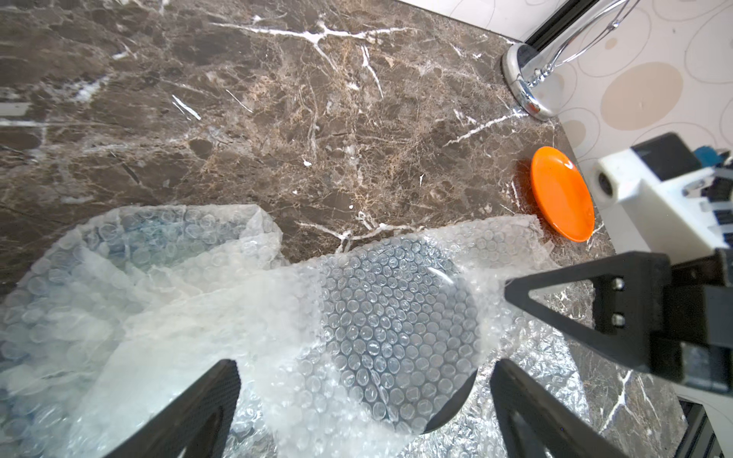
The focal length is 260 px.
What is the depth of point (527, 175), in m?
0.41
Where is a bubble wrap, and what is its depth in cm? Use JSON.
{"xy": [110, 325], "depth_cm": 13.1}
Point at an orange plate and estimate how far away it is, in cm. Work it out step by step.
Pixel: (558, 185)
Edge pixels: (539, 149), (585, 240)
Apparent span = √((585 - 539)² + (240 - 149)²) = 102 px
True span ≈ 15.2 cm
Distance = focal length × true span / apparent span = 260 × 15.2 / 102 = 38.7 cm
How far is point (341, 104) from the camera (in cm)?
28.2
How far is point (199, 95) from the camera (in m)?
0.22
